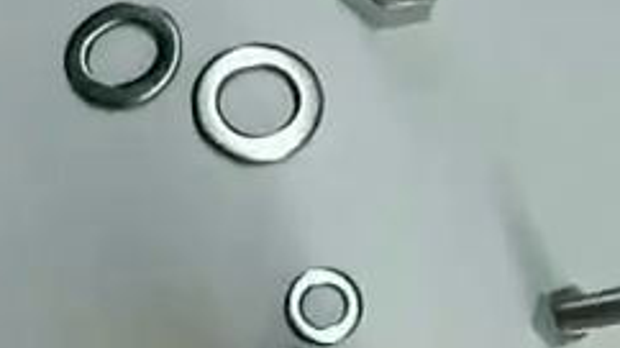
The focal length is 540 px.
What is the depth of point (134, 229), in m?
0.141
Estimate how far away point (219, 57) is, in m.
0.159
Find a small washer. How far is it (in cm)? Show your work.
Location: (260, 149)
Edges: (193, 103), (321, 103)
Size in pixels = 321 - 193 = 128 px
Actual size ≈ 3.7 cm
Depth = focal length * actual size / size in pixels = 540 * 3.7 / 128 = 15.6 cm
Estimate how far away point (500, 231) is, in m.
0.143
